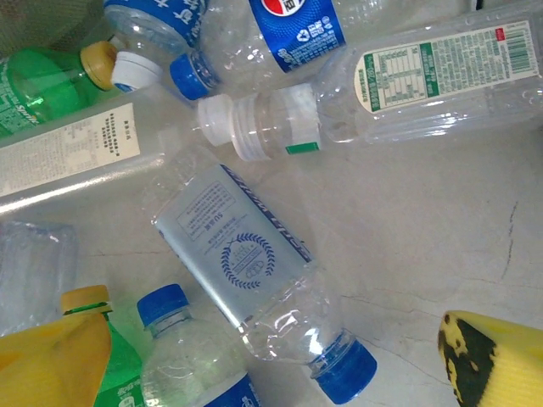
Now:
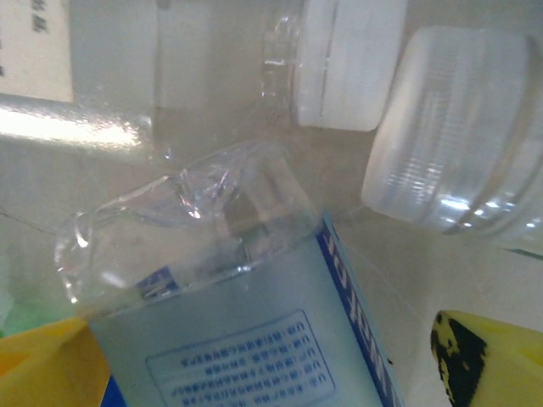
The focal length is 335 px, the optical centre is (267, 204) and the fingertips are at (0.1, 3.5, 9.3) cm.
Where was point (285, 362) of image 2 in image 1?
[216, 196]
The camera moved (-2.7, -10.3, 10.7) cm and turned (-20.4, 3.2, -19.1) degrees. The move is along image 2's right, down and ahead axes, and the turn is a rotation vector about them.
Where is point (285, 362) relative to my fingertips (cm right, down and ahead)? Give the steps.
In image 1: (216, 196)
Lens distortion: small
Without the rotation = (216, 196) rotated by (20.4, -3.2, 19.1) degrees = (219, 50)
Disparity in y = 50 - 362 = -312 px
Pixels from centre = 50 - 204 = -154 px
Depth = (focal length × move down - pixels from centre × move ahead) / disparity = (335 × (-10.3) - (-154) × 10.7) / (-312) = (-3450.5 - (-1647.8)) / (-312) = -1802.7 / (-312) = 5.8 cm
Right of the camera = (x - centre x) × depth / focal length = (285 - 267) × 5.8 / 335 = 0.3 cm
Down from the camera = (y - centre y) × depth / focal length = (362 - 204) × 5.8 / 335 = 2.7 cm
From the fingertips = (right, down, depth) - fingertips = (0.3, 2.7, 5.8) - (0.1, 3.5, 9.3) = (0.2, -0.8, -3.5) cm
If I closed now, would that point be between the fingertips? no
